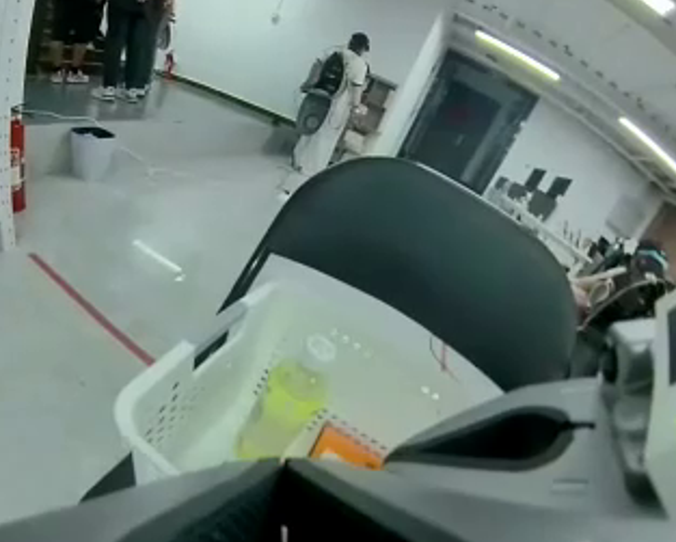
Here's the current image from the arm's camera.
(1) Taking 20 feet as the threshold, is point (182, 11) beyond it from the camera? Answer yes or no.
Solution: No.
(2) Quick one: depth of point (98, 385) in feet?
Solution: Approximately 2.3 feet.
(3) farther from camera: point (199, 439) than point (11, 419)? Answer yes or no.
Solution: No.
(4) point (245, 11) or point (279, 199) nearer to camera
Solution: Point (279, 199).
